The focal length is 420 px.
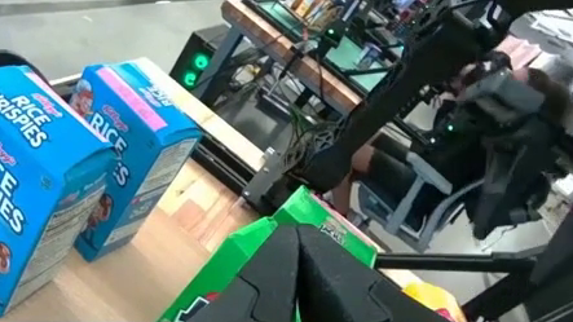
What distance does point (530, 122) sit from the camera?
0.301 m

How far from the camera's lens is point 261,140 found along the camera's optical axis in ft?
8.329

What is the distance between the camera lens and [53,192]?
17.5 cm

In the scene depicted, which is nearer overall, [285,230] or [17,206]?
[285,230]

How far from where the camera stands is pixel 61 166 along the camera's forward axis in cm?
17.4

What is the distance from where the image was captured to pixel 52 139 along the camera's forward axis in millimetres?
179

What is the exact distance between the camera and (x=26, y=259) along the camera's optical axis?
0.197 m

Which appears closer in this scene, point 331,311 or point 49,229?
point 331,311

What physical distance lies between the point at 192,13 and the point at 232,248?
159.86 inches

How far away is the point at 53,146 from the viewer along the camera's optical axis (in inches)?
6.98

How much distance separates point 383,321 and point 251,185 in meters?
0.672

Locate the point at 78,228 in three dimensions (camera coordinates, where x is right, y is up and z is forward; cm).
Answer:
(-11.6, -3.8, 22.6)

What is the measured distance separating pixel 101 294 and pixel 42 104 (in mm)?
150

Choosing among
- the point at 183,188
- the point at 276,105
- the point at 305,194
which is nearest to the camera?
the point at 305,194

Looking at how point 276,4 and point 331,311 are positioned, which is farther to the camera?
point 276,4

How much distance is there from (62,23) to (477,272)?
2633mm

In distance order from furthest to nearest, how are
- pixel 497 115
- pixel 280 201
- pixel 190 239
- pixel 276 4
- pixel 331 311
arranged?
pixel 276 4 > pixel 280 201 > pixel 190 239 > pixel 497 115 > pixel 331 311

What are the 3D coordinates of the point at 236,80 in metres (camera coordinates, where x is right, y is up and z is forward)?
(-0.335, 0.525, 2.753)

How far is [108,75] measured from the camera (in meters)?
0.249

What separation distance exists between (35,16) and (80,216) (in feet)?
8.810

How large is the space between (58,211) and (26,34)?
2494 mm

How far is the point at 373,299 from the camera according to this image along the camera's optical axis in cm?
6.7

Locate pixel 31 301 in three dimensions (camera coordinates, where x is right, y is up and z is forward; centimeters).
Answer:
(-15.8, -8.7, 24.6)
